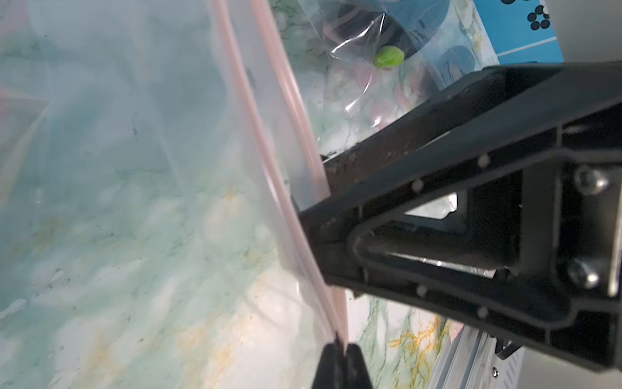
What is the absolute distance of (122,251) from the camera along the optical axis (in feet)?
0.61

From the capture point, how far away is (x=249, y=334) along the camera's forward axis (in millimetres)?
223

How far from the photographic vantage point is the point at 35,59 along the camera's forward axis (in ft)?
0.57

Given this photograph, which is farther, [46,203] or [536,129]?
[46,203]

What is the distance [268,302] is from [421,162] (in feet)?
0.56

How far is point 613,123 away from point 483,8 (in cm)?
66.5

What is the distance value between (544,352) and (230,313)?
16.8 centimetres

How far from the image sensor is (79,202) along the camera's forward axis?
0.585 ft

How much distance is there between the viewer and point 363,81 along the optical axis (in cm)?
33.1

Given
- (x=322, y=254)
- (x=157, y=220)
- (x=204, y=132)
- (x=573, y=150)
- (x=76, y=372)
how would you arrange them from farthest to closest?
1. (x=204, y=132)
2. (x=157, y=220)
3. (x=76, y=372)
4. (x=322, y=254)
5. (x=573, y=150)

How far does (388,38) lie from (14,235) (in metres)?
0.29

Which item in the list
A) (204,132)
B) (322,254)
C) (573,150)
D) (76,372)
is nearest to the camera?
(573,150)

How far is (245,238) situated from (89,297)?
8.3 centimetres

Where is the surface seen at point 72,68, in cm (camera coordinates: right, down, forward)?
(-11.9, -6.0, 18.3)

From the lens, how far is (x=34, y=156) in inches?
6.68

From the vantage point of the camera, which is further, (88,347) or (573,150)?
(88,347)

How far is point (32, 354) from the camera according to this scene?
0.16m

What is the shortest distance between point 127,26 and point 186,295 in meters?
0.14

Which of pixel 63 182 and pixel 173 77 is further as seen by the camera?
pixel 173 77

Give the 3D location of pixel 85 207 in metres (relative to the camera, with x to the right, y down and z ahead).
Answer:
(-0.107, 0.004, 0.179)

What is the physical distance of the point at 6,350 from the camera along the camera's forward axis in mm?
157

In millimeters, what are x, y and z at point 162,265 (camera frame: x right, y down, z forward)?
(-77, 34, 198)

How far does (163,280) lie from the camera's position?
0.20 metres
